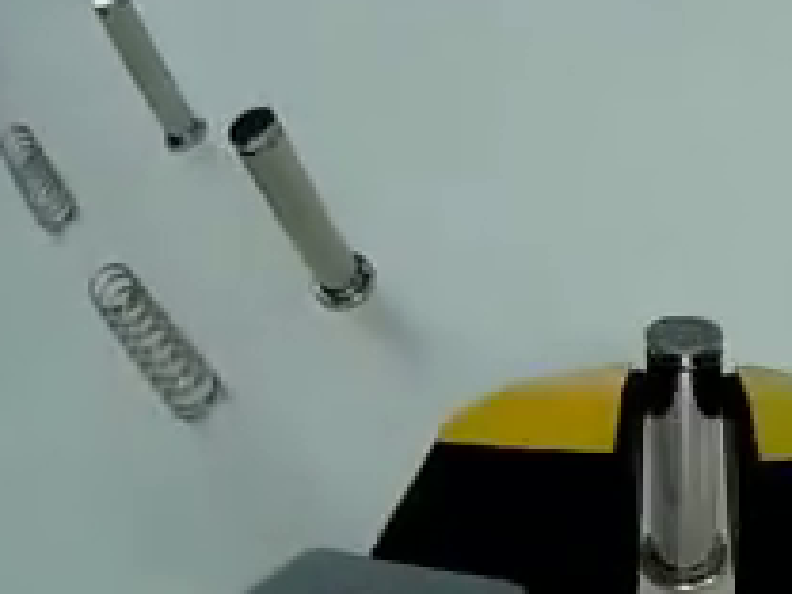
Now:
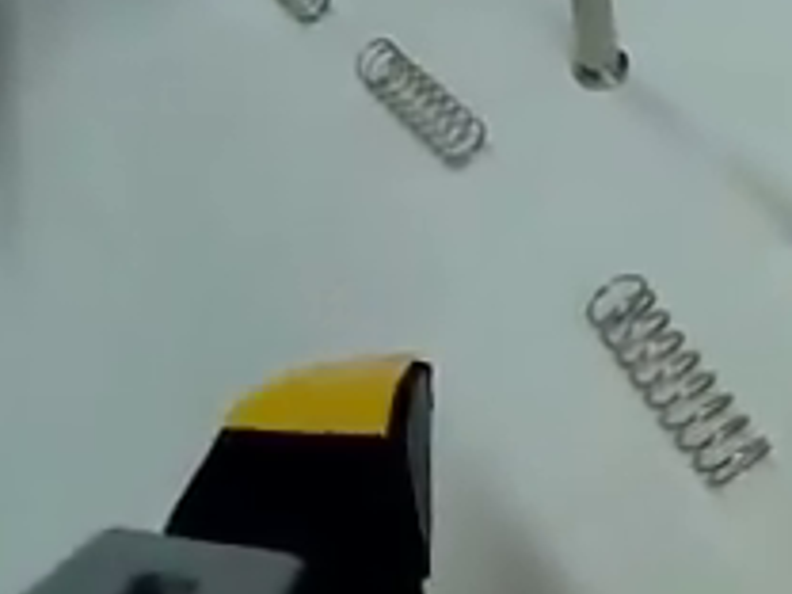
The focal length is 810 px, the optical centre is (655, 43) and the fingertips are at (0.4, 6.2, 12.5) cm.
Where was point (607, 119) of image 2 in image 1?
[347, 347]
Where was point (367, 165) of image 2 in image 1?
[112, 420]
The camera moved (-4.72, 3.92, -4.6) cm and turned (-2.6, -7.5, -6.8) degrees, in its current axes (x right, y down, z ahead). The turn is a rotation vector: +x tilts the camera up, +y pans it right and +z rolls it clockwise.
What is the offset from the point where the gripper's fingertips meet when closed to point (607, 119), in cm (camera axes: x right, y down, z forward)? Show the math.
Same point in image 1: (347, 347)
Lens distortion: too large to triangulate
Depth: about 24.2 cm
Right of the camera = (x - centre x) * depth / focal length = (607 - 655) * 24.2 / 810 = -1.4 cm
Down from the camera = (y - centre y) * depth / focal length = (119 - 43) * 24.2 / 810 = 2.3 cm
From the fingertips = (right, down, depth) - fingertips = (-1.4, 2.3, 24.2) - (0.4, 6.2, 12.5) = (-1.8, -3.9, 11.7) cm
If I closed now, would that point be between the fingertips? no
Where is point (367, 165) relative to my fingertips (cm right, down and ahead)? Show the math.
Same point in image 1: (112, 420)
Lens distortion: too large to triangulate
Depth: about 23.0 cm
Right of the camera: about -8.6 cm
Down from the camera: about 3.7 cm
From the fingertips = (right, down, depth) - fingertips = (-8.6, 3.7, 23.0) - (0.4, 6.2, 12.5) = (-9.0, -2.5, 10.5) cm
If I closed now, would that point be between the fingertips? no
